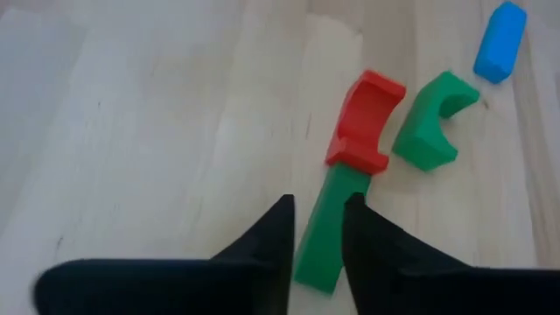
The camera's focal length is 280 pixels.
From the camera, how far is the red arch near (366, 122)? In millimeters, please. Just the number.
186

Estimate the camera's range to the point at (421, 12). In millimeters, please. Just the number.
243

Taking 100 mm as the threshold, is the green arch near (430, 122) beyond it from the camera?
yes

I need to know which is nearer the camera, the point at (419, 95) or the green bar near (325, 232).
green bar near (325, 232)

Distance of the point at (114, 87) from the lens? In millimeters, please. Just the number.
173

Depth to the point at (338, 241), please. In millimeters, please. Just the number.
160

distance from camera to the point at (378, 23)? In millimeters, please. Just the number.
229

Give the 3D distance separating the blue block near (501, 43) and the red arch near (366, 122). In millimeters, please. Just the number.
153

